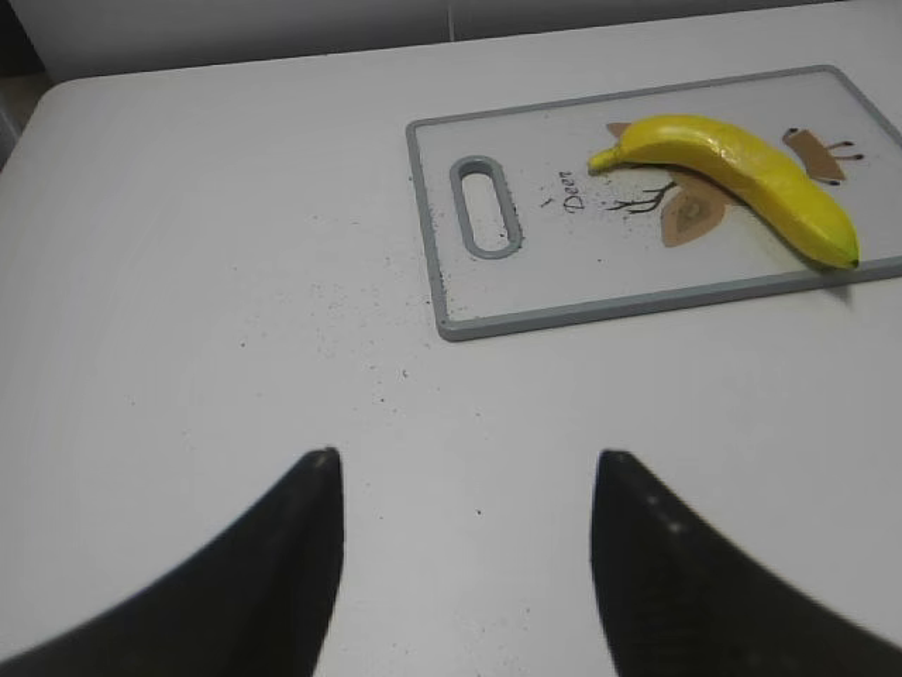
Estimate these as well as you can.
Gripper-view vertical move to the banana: up
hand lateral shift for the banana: 17.2 cm right
